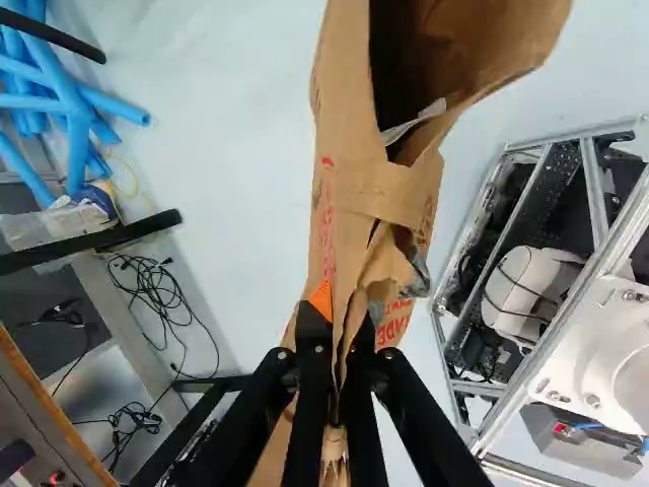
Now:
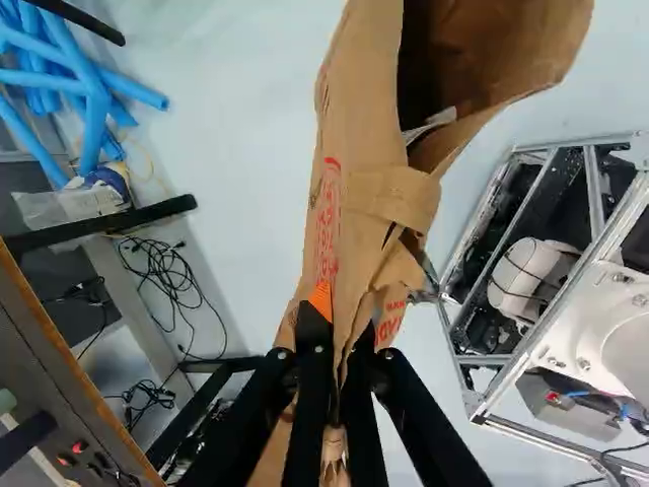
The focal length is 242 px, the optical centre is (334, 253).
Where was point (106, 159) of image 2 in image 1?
[93, 177]
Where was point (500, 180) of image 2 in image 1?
[493, 181]
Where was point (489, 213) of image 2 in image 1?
[483, 218]
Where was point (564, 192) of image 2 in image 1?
[562, 192]
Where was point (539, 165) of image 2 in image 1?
[534, 164]
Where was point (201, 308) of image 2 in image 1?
[191, 326]
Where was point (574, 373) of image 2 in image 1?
[581, 410]
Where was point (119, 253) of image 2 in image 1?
[108, 271]
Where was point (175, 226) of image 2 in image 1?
[162, 242]
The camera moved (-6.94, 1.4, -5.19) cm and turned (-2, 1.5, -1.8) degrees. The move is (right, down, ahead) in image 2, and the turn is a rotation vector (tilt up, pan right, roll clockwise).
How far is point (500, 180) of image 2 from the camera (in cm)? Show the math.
In image 1: (493, 181)
Lens distortion: small
With the camera's turn undone = (493, 181) rotated by (2, -1.5, 1.8) degrees = (488, 178)
Shift in x = 488 - 500 = -12 px
Pixels from centre = 488 - 334 = 154 px
Depth = (focal length · move right - pixels from centre · move ahead) / shift = (242 · (-6.94) - 154 · (-5.19)) / (-12) = (-1679.48 - (-799.26)) / (-12) = -880.22 / (-12) = 73.4 cm
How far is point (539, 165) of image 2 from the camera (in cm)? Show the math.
In image 1: (534, 164)
Lens distortion: small
With the camera's turn undone = (534, 164) rotated by (2, -1.5, 1.8) degrees = (529, 163)
Shift in x = 529 - 539 = -10 px
Pixels from centre = 529 - 334 = 195 px
Depth = (focal length · move right - pixels from centre · move ahead) / shift = (242 · (-6.94) - 195 · (-5.19)) / (-10) = (-1679.48 - (-1012.05)) / (-10) = -667.43 / (-10) = 66.7 cm
